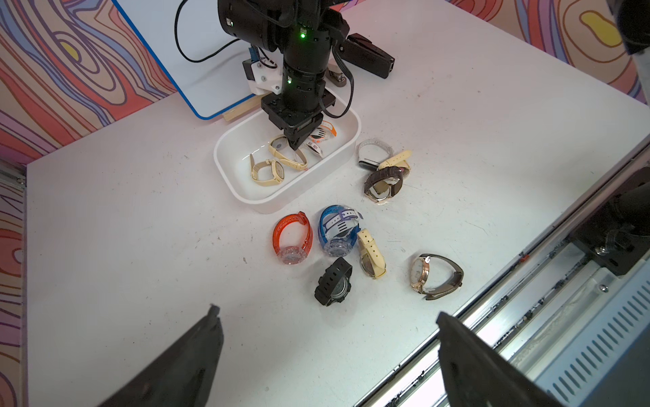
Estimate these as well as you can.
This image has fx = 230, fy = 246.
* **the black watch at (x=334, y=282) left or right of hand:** right
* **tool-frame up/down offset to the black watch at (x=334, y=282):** down: 126 millimeters
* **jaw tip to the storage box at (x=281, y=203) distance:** 302 millimeters
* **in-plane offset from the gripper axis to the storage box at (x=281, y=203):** left: 75 millimeters and down: 90 millimeters
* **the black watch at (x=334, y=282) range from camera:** 284 millimeters
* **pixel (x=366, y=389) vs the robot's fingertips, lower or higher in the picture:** lower
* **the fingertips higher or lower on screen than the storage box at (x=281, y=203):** lower
